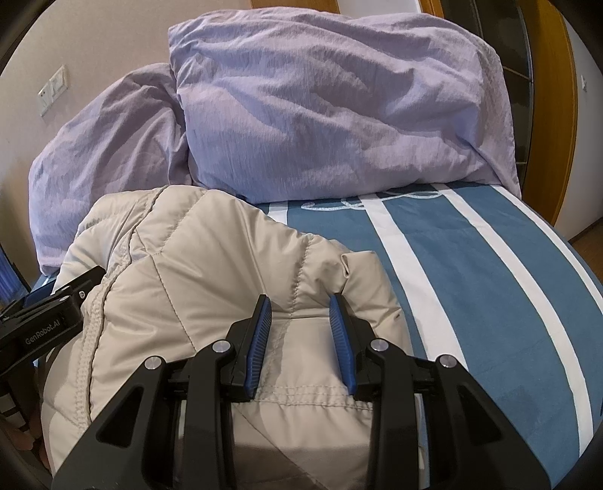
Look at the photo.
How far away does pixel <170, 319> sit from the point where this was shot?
~0.099 metres
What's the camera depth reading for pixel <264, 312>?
~0.103 metres
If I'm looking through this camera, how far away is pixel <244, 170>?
~0.303 metres
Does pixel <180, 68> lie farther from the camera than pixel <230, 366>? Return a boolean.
true
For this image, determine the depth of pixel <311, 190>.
~0.316 metres
